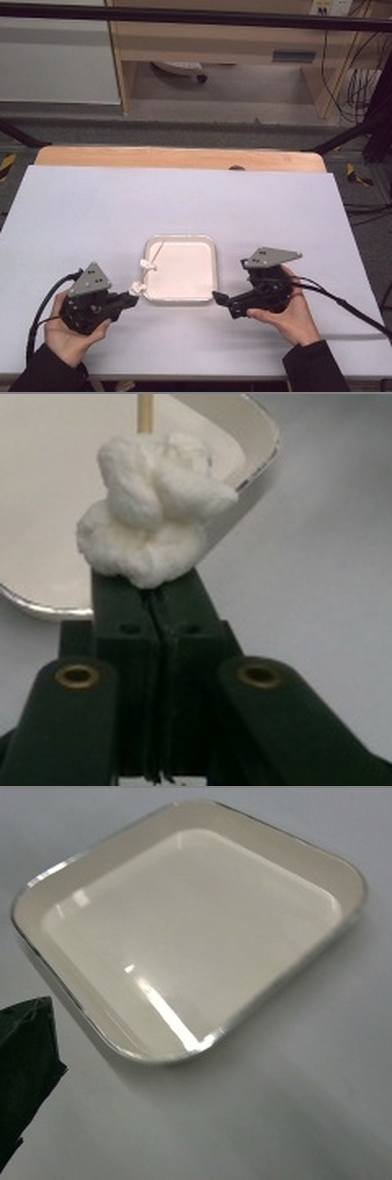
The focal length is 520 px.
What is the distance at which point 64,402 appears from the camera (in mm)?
228

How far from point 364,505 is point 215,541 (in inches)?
3.09

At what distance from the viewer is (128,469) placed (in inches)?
3.67

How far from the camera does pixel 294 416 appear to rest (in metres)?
0.275

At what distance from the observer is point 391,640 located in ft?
0.695

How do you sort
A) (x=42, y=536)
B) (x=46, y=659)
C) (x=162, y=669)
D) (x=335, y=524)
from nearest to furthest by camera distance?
(x=162, y=669) < (x=46, y=659) < (x=42, y=536) < (x=335, y=524)

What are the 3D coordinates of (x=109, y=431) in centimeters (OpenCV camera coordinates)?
(-3.8, -7.0, 22.6)

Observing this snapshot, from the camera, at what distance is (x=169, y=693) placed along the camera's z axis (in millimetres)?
80

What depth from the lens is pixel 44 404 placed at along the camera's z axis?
22.4 centimetres

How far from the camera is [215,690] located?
7.4cm

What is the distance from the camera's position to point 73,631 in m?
0.088

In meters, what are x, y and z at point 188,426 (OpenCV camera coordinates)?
(-0.004, -0.076, 0.243)

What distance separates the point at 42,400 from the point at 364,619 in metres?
0.163

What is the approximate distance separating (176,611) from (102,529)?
23 mm

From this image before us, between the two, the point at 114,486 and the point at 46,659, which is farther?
the point at 46,659

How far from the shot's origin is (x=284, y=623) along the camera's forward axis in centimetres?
20.1

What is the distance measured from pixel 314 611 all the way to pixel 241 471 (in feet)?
0.227

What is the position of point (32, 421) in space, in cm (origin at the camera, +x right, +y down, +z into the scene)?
(-7.1, -7.4, 21.6)

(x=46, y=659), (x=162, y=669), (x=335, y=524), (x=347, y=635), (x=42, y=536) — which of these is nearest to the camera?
(x=162, y=669)

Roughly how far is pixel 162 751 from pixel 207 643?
1.8cm

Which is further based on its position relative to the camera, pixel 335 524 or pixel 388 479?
pixel 388 479

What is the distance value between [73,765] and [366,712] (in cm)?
15.3

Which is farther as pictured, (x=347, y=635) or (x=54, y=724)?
(x=347, y=635)
